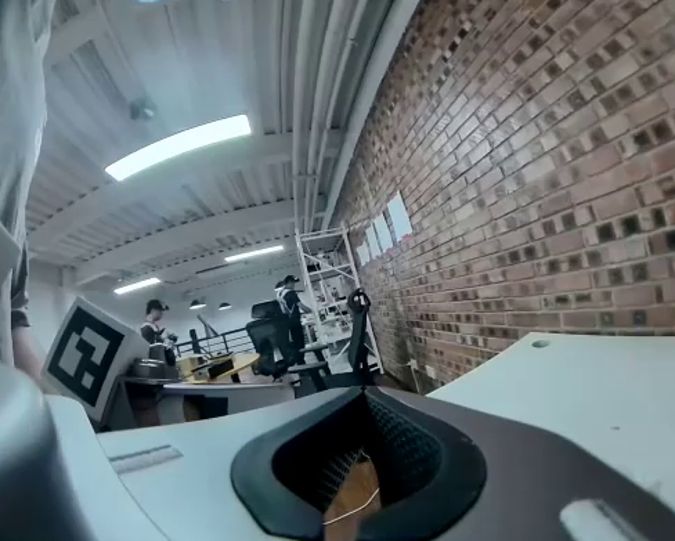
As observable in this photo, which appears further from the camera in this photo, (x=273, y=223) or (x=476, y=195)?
(x=273, y=223)

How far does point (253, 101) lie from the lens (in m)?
1.616

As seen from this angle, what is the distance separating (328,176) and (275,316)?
2.030m

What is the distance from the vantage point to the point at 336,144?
84.89 inches

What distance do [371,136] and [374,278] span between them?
1290 millimetres

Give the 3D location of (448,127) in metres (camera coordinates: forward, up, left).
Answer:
(0.748, 0.646, -0.475)

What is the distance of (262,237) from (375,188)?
2970mm

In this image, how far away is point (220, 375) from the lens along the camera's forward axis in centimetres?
128.9

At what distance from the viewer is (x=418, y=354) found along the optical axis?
143.7cm

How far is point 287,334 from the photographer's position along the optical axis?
7.850 ft

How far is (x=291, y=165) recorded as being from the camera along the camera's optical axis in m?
2.705

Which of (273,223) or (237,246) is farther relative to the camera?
(237,246)

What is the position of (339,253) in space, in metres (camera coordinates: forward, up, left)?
(3.088, 0.249, -0.029)

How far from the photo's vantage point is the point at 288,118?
1.927m

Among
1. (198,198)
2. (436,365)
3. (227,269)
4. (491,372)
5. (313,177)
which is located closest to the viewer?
(491,372)

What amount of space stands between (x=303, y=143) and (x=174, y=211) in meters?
2.416

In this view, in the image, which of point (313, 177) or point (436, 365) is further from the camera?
point (313, 177)

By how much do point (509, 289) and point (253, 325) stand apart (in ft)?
7.593

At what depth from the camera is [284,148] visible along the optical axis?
214.1cm

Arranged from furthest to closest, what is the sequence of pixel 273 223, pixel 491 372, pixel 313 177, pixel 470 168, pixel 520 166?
1. pixel 273 223
2. pixel 313 177
3. pixel 470 168
4. pixel 520 166
5. pixel 491 372

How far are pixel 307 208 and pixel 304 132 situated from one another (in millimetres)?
1492

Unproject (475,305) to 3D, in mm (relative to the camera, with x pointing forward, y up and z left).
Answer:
(827, -157, -633)

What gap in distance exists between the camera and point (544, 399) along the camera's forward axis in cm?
24.8
